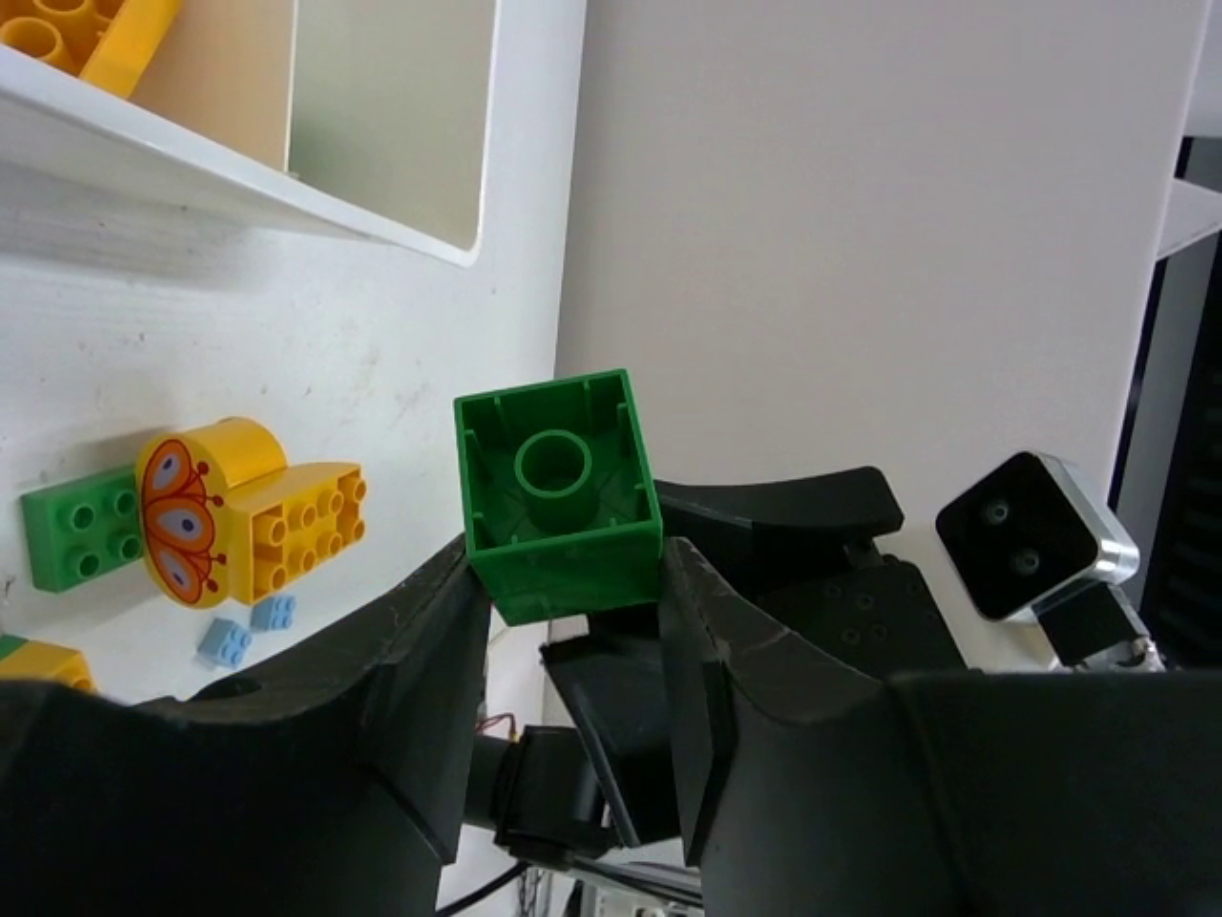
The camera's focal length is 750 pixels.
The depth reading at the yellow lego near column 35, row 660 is 22 cm.
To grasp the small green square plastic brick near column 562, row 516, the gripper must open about 3 cm.
